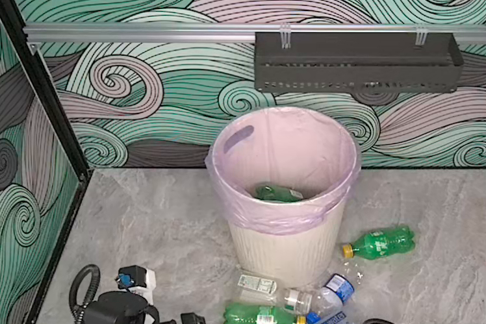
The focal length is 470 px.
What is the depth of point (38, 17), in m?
0.96
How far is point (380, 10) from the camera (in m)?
0.95
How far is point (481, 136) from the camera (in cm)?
120.7
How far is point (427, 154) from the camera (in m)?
1.24
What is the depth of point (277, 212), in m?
0.79
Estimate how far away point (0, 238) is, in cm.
93.7
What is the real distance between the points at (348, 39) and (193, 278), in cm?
59.7
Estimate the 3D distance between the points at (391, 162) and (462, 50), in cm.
34.3
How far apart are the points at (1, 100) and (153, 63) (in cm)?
31.1
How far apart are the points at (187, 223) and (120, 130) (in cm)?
30.1
